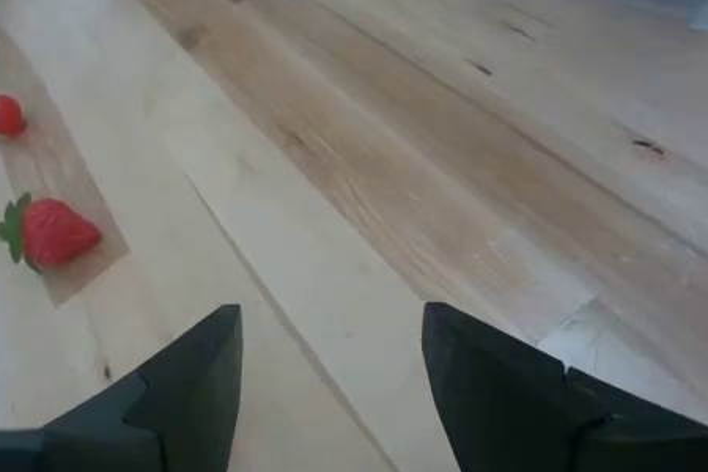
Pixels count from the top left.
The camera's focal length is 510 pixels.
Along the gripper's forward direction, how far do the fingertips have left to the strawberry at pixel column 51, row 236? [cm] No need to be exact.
13 cm.
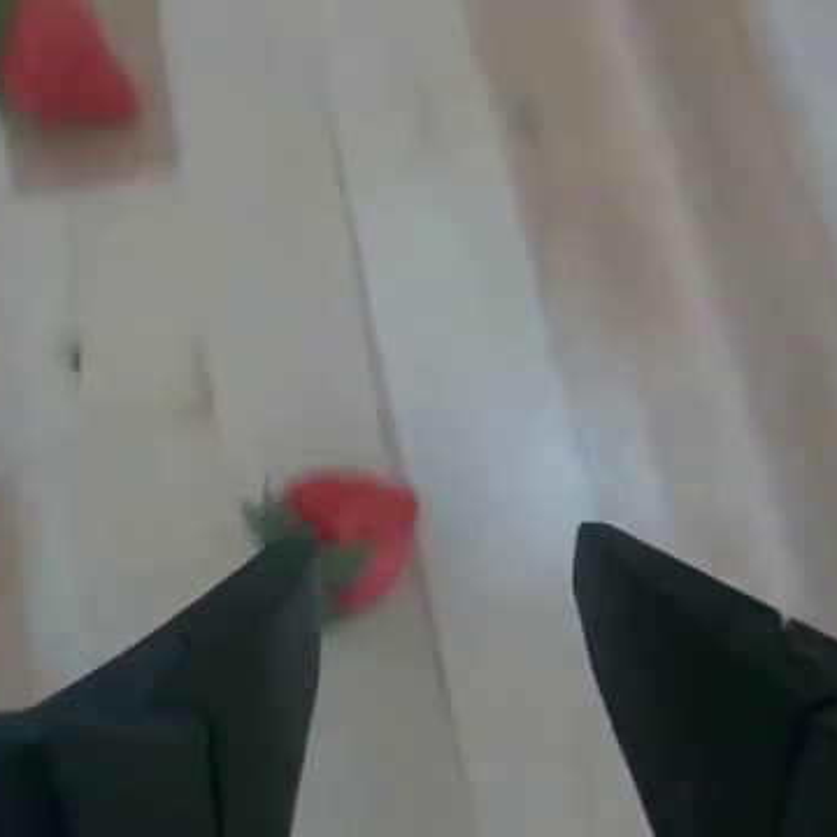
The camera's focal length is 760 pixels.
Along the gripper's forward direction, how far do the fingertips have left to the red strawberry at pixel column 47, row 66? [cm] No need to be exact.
11 cm.
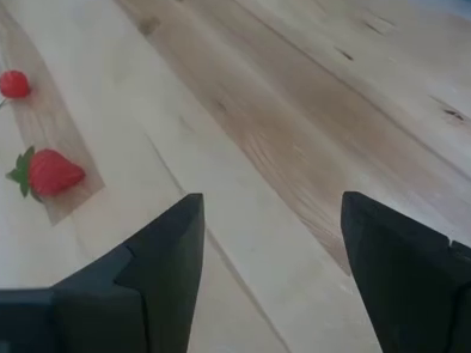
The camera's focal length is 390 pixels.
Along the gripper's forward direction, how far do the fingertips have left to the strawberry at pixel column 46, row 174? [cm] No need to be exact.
14 cm.
